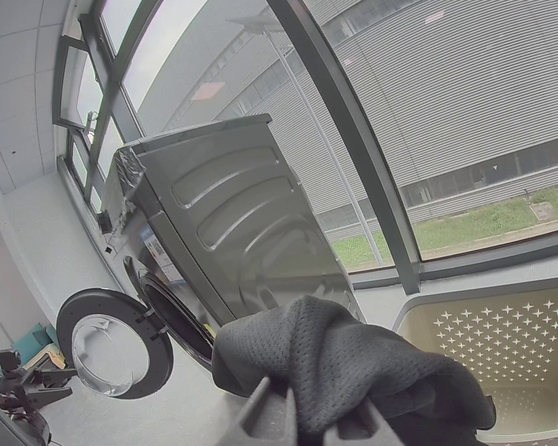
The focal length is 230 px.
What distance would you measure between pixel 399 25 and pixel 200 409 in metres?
1.70

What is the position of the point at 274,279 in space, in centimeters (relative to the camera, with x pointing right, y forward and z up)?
(-1.0, 47.4, -11.7)

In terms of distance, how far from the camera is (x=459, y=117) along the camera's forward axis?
612mm

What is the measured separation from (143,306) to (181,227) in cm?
52.7

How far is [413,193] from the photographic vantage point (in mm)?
823

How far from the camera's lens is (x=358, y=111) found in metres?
0.76

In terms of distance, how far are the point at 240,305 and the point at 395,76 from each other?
85.9 cm

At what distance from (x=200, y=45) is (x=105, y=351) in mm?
1421

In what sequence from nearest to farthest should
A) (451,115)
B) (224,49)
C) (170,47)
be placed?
(451,115)
(224,49)
(170,47)

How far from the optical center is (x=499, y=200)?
63.4cm

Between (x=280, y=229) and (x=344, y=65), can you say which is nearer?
(x=280, y=229)

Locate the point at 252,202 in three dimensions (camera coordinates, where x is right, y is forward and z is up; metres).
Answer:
(-0.056, 0.484, 0.044)

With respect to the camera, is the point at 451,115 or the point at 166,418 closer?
the point at 451,115

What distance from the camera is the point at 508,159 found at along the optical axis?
0.56m

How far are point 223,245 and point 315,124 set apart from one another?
68.5cm

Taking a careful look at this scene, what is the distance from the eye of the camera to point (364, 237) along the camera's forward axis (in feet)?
3.29

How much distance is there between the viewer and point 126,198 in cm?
32.3

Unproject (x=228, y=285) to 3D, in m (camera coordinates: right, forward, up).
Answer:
(-0.090, 0.398, -0.110)

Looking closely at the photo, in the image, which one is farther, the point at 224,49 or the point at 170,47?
the point at 170,47

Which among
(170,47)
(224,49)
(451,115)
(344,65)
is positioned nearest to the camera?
(451,115)

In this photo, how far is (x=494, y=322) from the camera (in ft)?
0.99

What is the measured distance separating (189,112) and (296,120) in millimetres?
736

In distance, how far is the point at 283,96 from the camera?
89.7 cm
